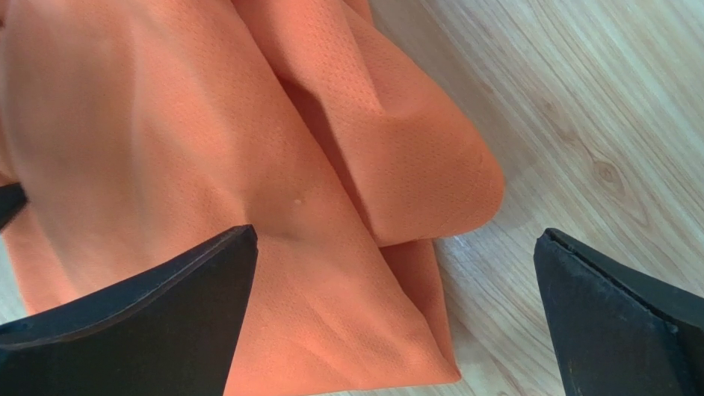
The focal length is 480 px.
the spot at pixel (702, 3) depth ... 13 cm
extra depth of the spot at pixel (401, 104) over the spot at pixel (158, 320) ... 5 cm
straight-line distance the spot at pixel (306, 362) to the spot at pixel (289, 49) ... 11 cm
